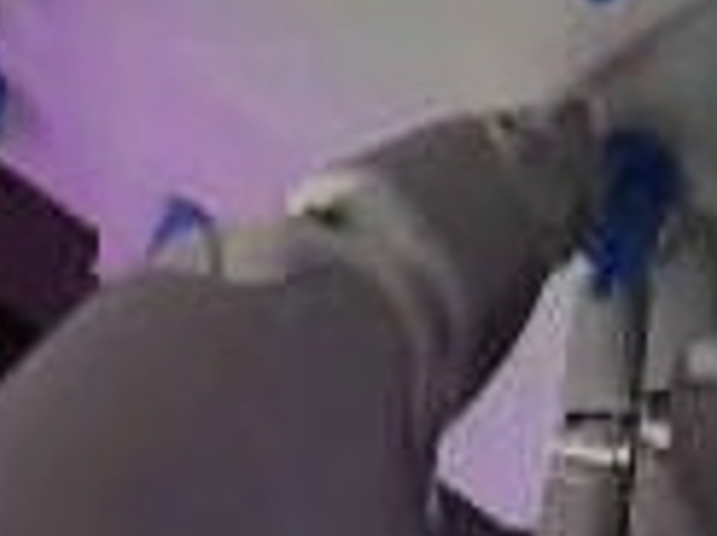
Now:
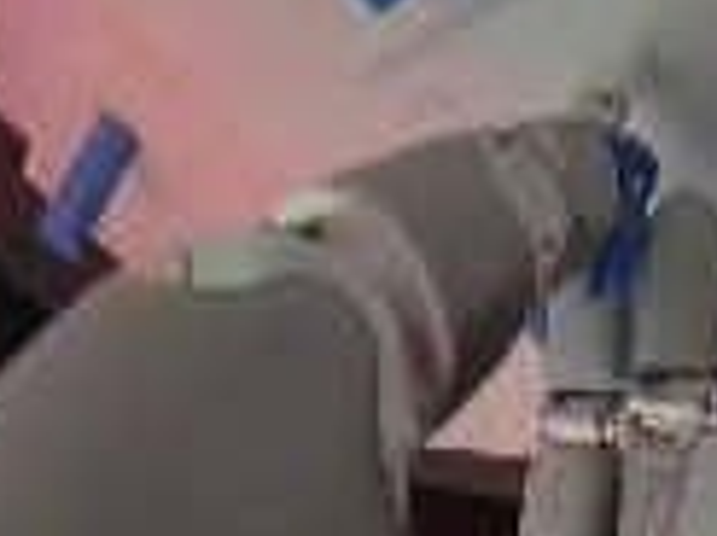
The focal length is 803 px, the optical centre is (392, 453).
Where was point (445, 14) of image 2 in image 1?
out of view
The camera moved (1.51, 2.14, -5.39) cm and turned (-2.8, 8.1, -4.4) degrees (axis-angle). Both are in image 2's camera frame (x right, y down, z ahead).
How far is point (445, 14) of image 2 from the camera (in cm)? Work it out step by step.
Match in image 1: out of view, so can't triangulate
Estimated depth: about 14.4 cm
